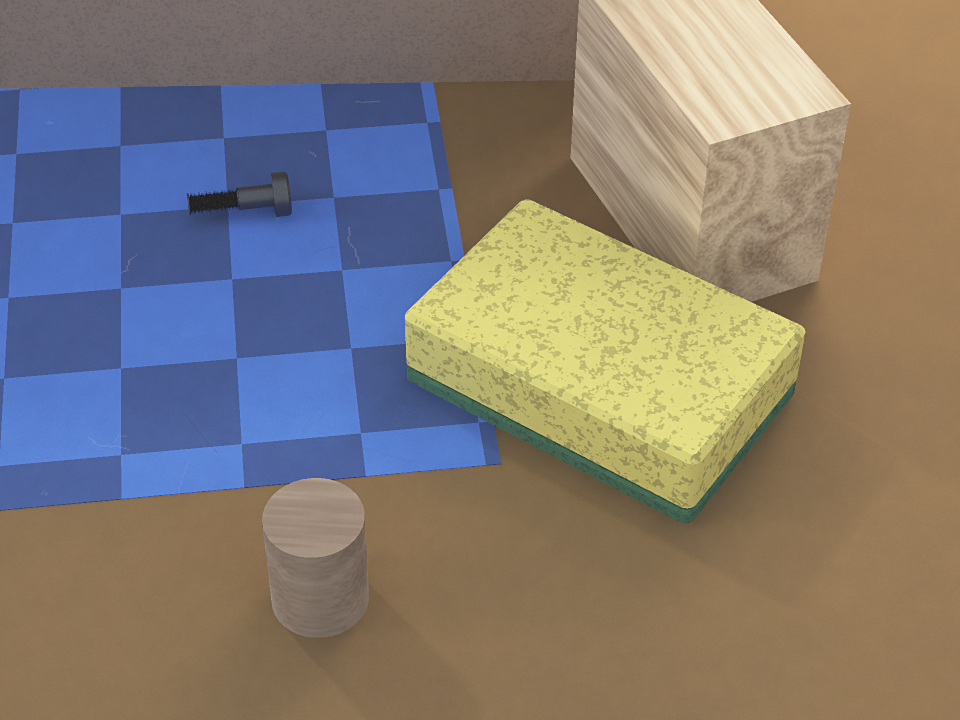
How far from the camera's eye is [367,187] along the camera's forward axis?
680mm

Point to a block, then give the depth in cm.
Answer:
[708,138], 58.4 cm

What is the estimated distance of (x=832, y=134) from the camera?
1.974 feet

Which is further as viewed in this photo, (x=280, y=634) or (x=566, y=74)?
(x=566, y=74)

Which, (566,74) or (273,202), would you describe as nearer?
(273,202)

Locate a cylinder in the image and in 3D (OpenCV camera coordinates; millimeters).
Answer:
(316,557), at (-44, 53, 522)

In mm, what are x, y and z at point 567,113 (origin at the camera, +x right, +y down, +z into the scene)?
(32, -90, 709)

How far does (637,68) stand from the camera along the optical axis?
61.5 centimetres

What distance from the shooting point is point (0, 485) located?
1.921 ft

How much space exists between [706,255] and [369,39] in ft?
0.541

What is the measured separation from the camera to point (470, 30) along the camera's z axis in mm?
704

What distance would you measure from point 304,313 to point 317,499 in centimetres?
11.5

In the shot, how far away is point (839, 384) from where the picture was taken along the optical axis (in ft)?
2.025

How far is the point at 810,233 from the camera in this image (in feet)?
2.070

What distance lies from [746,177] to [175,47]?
0.227 meters

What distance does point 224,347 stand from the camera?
626 mm

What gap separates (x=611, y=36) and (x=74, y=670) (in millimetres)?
260

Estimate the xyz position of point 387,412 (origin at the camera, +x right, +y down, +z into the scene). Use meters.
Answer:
(-0.029, 0.016, 0.607)
